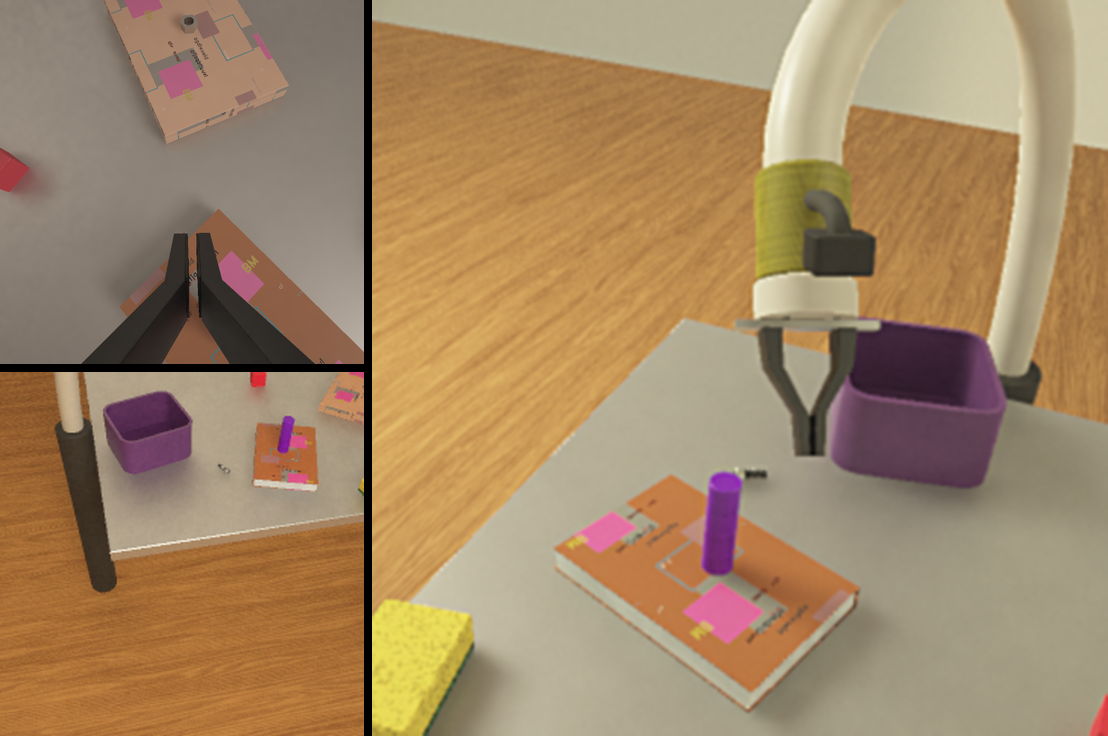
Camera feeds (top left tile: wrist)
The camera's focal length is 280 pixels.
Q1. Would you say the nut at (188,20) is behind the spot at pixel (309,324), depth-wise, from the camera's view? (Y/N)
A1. Y.

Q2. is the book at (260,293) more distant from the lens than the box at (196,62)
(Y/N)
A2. N.

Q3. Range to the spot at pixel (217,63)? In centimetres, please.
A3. 34

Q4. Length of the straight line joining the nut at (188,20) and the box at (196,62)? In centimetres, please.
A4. 6

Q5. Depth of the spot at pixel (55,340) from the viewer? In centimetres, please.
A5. 29

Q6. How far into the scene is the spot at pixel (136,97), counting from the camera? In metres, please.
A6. 0.36

